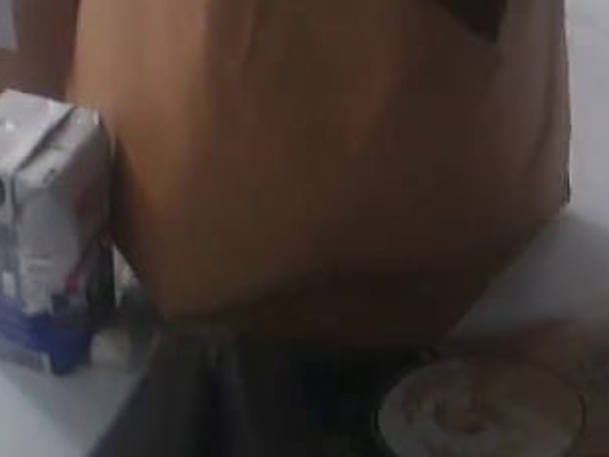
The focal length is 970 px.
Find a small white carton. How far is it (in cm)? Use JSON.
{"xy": [28, 167], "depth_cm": 33.3}
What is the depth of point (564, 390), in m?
0.356
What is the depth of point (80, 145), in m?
0.345
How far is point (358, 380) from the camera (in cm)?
36.4
